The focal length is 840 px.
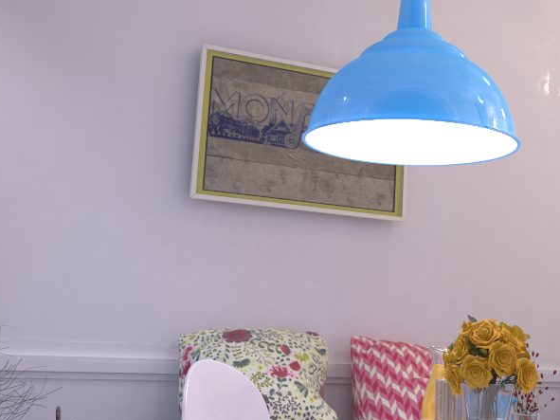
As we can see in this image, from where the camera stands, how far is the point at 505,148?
222 cm

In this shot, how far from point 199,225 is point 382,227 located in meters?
0.83

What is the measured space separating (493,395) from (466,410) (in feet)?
0.27

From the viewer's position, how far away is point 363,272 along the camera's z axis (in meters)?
3.63

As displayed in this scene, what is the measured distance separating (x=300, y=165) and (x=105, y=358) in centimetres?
109

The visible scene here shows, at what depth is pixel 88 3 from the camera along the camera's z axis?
10.8ft

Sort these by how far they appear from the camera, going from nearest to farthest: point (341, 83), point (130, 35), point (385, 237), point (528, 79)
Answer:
1. point (341, 83)
2. point (130, 35)
3. point (385, 237)
4. point (528, 79)

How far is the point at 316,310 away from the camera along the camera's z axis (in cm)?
354

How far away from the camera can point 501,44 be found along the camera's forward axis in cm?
405

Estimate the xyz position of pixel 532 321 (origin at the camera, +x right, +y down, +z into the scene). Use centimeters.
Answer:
(120, 53, 395)

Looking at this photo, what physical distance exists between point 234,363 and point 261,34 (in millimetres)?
1399

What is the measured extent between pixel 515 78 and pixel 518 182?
0.52m

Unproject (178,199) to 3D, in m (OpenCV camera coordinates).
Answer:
(-0.40, -0.04, 3.36)

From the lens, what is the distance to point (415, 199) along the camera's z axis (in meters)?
3.77

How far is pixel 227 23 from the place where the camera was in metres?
3.51

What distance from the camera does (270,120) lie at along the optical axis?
11.4 feet

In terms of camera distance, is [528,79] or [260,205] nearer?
[260,205]

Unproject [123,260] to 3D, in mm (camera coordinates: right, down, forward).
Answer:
(-592, 190, 3253)

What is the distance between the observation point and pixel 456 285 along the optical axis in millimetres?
3808

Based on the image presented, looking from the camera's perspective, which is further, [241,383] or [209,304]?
[209,304]

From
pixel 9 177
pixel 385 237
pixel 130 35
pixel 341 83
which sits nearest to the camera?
pixel 341 83

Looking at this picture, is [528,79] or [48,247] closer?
[48,247]

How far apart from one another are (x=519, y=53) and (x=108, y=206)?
2.16 meters
